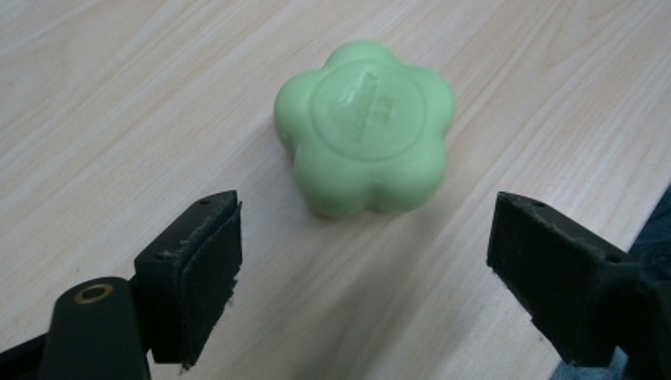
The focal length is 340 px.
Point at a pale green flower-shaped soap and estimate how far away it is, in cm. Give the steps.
Location: (364, 111)
Edge pixels: (278, 134), (452, 120)
Size in pixels = √((452 - 278)² + (134 - 120)²) = 175 px
Physical size ≈ 6.1 cm
Depth = focal length · physical size / size in pixels = 340 · 6.1 / 175 = 11.9 cm
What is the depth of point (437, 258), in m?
0.133
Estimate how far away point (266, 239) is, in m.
0.135
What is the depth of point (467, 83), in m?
0.158
